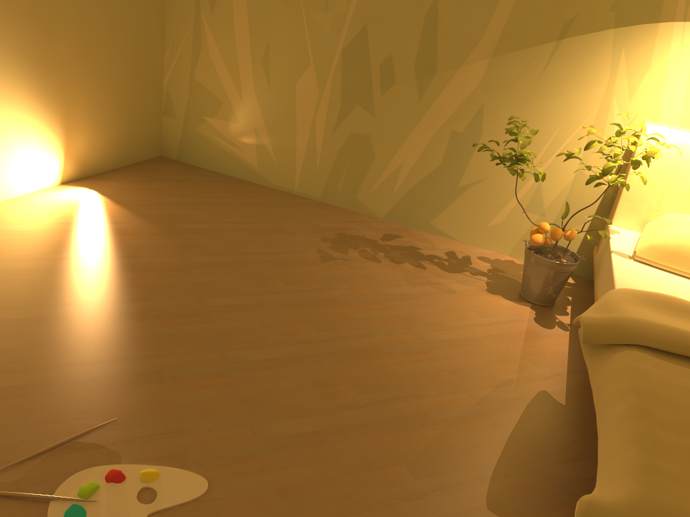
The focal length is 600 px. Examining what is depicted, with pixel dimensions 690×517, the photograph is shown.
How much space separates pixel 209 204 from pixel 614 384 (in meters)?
2.42

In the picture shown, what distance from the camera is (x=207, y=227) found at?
3.09m

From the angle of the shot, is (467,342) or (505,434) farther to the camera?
(467,342)

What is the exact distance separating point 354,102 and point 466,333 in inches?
63.3

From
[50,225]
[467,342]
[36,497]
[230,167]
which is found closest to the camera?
[36,497]

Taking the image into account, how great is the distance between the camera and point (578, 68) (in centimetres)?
300

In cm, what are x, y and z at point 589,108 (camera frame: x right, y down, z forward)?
(125, -77, 304)

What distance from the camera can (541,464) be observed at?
185 centimetres

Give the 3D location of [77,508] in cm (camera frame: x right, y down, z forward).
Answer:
(-63, 59, 142)

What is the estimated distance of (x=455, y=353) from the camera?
2365mm

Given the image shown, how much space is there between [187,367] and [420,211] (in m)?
1.93

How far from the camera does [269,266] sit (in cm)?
280

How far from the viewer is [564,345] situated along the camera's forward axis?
2.57 m

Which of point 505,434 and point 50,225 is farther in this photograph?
point 50,225

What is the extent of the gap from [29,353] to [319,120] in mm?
2181

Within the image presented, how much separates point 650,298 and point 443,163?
1591 millimetres

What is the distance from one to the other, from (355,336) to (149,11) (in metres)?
2.47

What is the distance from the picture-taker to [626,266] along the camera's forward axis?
2469 mm

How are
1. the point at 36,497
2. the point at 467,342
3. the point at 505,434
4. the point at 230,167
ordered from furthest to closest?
the point at 230,167 → the point at 467,342 → the point at 505,434 → the point at 36,497

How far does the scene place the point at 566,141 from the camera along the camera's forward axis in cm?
313

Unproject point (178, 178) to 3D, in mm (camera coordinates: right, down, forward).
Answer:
(-1036, -496, 3711)

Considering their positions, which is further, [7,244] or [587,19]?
[587,19]

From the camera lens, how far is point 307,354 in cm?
219
